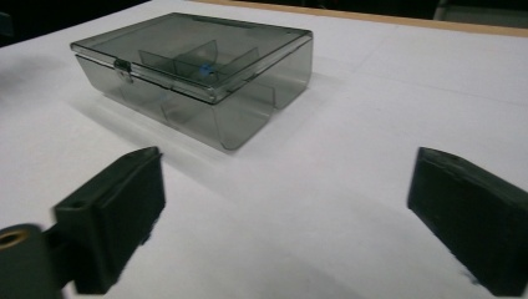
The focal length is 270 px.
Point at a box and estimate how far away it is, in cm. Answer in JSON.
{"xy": [214, 89], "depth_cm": 15.7}
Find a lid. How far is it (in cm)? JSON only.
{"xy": [197, 54], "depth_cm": 28.4}
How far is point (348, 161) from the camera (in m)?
0.178
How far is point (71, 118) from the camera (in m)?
0.249
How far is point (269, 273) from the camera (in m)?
0.127
